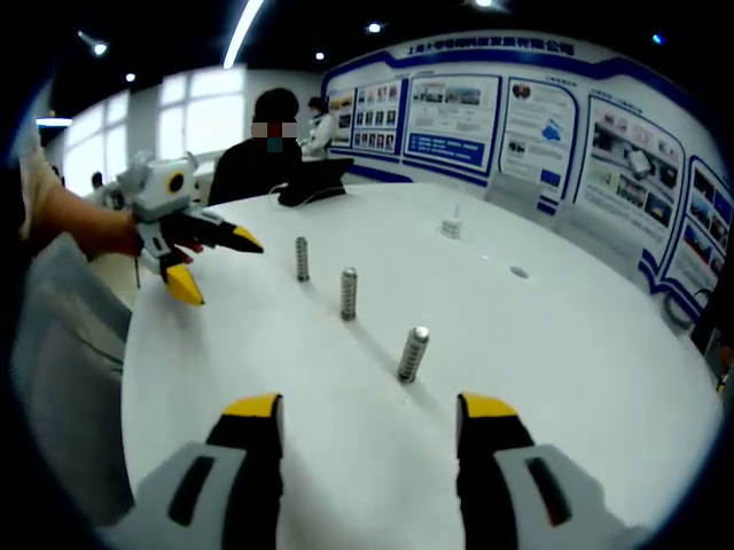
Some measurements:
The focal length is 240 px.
How far does pixel (293, 434) lie from the point of view of this shot? 14.1 cm.
How far does pixel (470, 374) lie from the point of view of this shot? 20.0 cm.
How far does pixel (273, 296) lie from the point of view of this shot? 27.2 cm.
How far does pixel (374, 386) lie from the point of view of this shot? 18.5 cm.
